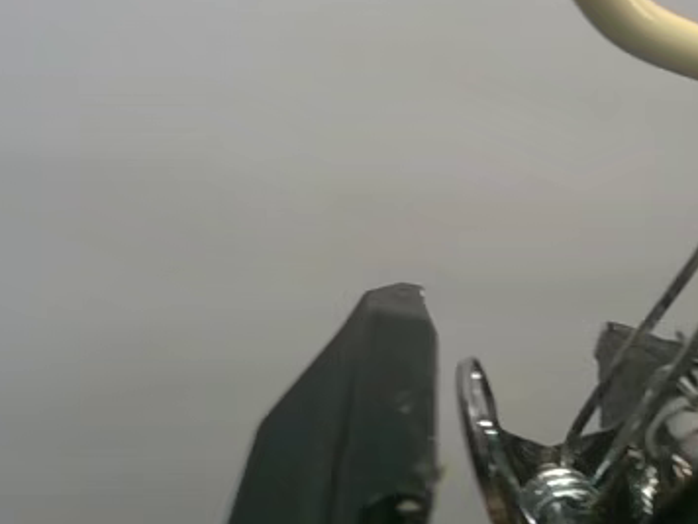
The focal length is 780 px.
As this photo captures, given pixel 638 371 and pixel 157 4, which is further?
pixel 157 4

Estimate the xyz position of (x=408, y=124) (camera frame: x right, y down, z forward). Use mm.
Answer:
(50, -112, 632)

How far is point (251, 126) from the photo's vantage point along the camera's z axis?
619mm

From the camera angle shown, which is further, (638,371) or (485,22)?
(485,22)

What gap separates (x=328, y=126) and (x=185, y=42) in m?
0.121

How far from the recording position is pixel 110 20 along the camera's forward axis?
57.3 cm

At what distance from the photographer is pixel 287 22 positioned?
59.2 centimetres

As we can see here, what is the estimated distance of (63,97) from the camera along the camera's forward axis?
1.959 ft

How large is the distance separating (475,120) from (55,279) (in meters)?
0.370

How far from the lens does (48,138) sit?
0.611 metres

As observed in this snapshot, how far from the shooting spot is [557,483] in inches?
3.25

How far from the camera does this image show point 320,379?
0.080 meters

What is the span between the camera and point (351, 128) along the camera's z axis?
2.053 feet

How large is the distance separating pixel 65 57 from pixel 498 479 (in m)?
0.568

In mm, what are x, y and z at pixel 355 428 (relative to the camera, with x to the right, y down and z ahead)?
(1, 16, 73)

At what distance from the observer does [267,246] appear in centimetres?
66.9

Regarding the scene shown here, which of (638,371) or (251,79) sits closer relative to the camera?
(638,371)

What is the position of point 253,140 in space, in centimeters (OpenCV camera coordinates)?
(-7.2, -9.5, 62.3)

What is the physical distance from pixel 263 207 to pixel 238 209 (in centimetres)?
2.0

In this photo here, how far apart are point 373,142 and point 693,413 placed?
1.870 ft

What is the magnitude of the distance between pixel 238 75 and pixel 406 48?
130 mm
